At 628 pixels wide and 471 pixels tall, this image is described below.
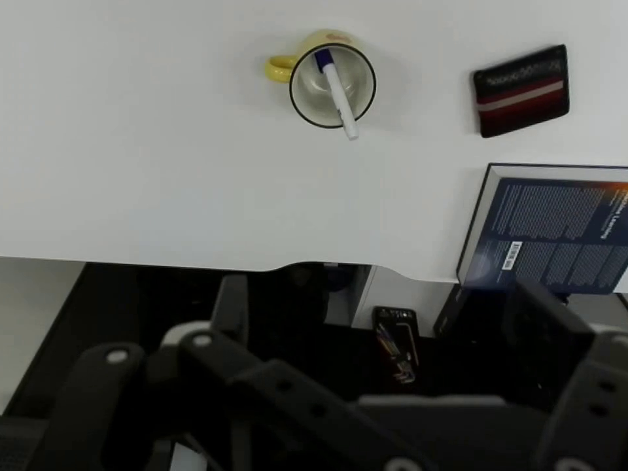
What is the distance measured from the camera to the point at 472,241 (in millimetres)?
755

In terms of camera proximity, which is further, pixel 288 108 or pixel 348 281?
pixel 348 281

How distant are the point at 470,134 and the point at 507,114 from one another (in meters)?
0.056

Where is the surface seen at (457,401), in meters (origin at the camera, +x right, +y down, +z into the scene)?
(0.029, 0.034, 0.099)

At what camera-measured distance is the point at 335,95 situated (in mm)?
554

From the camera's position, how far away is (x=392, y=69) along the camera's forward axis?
60.8 cm

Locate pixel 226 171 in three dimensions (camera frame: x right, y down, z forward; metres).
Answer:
(-0.127, -0.093, 0.692)

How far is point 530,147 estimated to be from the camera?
0.681 m

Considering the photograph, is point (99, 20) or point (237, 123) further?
point (237, 123)

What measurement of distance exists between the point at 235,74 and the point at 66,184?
314 millimetres

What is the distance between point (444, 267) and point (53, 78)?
645 mm

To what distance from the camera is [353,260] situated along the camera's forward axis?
2.627ft

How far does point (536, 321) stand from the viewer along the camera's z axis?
0.142 m

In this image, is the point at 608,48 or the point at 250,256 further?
the point at 250,256

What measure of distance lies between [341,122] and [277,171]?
16.6 cm

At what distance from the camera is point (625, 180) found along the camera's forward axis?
675 millimetres

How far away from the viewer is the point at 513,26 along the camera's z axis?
580 mm
